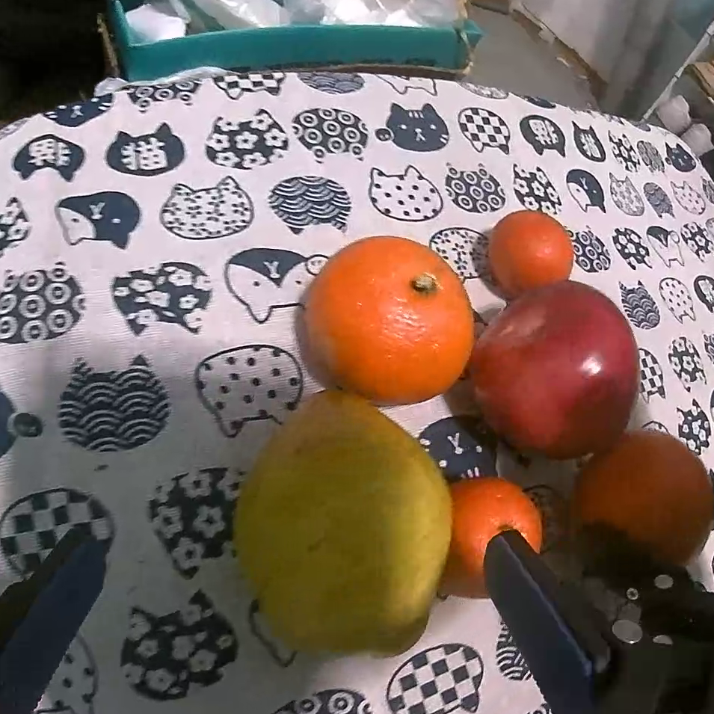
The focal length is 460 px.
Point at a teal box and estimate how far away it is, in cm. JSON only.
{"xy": [296, 45], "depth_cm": 30.0}
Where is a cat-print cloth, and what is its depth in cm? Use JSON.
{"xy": [72, 305], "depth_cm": 15.8}
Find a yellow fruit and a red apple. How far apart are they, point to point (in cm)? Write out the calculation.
Yellow fruit: at (342, 524), depth ≈ 10.9 cm
Red apple: at (554, 369), depth ≈ 13.9 cm
Gap in the image plane ≈ 8.8 cm
Depth gap = 13.9 − 10.9 = 3.0 cm
Total distance = √(gap in the image plane² + depth gap²) = √(8.8² + 3.0²) = 9.3 cm
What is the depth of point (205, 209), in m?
0.193
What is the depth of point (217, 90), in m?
0.205
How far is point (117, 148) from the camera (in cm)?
19.1
